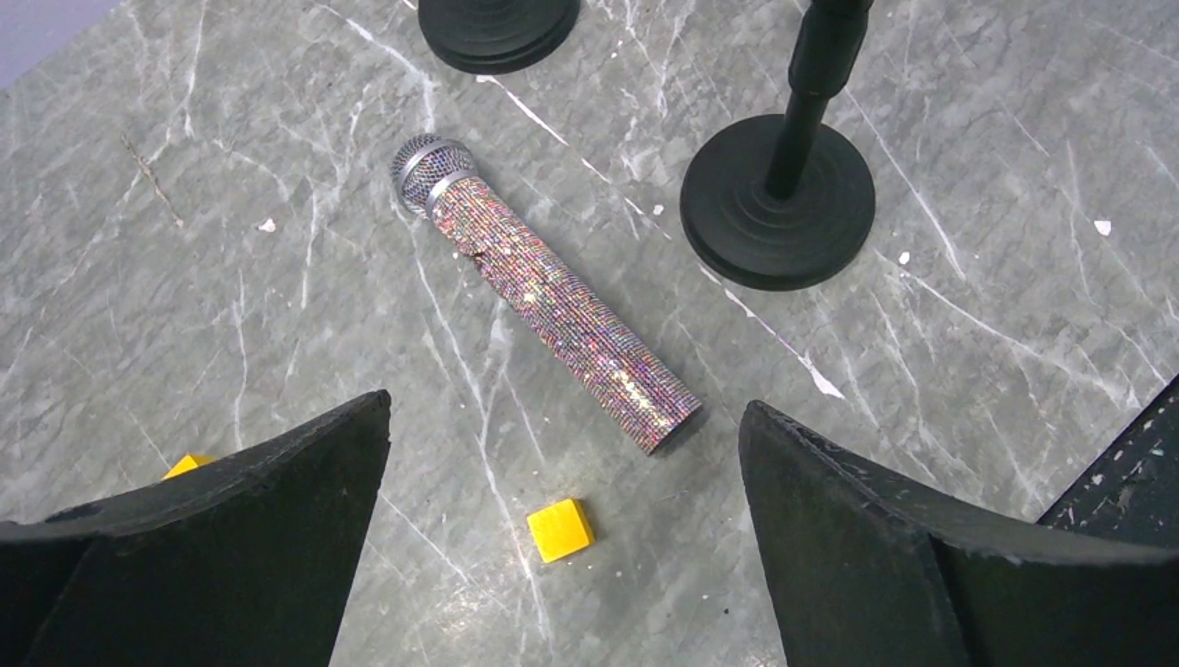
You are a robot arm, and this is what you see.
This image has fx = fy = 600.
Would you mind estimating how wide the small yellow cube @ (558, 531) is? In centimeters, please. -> About 2.9 cm.
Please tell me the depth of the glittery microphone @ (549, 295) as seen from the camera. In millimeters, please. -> About 317 mm.
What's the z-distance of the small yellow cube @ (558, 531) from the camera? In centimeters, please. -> About 29.3 cm.
